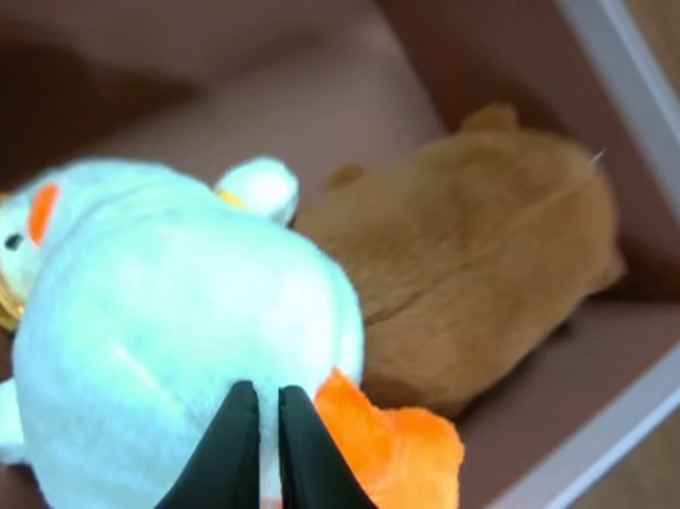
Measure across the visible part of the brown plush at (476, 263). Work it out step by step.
Real size ≈ 6.1 cm
Opposite edges: (427, 147), (518, 360)
Size in the image = √((518 − 427)² + (360 − 147)²) = 232 px
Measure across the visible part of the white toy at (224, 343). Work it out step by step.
Real size ≈ 6.8 cm
Opposite edges: (19, 330), (360, 352)
Size in the image = √((360 − 19)² + (352 − 330)²) = 342 px
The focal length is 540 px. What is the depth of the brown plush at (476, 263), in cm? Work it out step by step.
Distance = focal length × real size ÷ size in the image = 540 × 6.1 ÷ 232 = 14.2 cm
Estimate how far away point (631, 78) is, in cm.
14.8
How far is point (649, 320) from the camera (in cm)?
15.7
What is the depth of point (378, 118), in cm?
22.3
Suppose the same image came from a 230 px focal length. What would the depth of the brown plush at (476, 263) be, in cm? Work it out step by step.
Distance = focal length × real size ÷ size in the image = 230 × 6.1 ÷ 232 = 6.0 cm
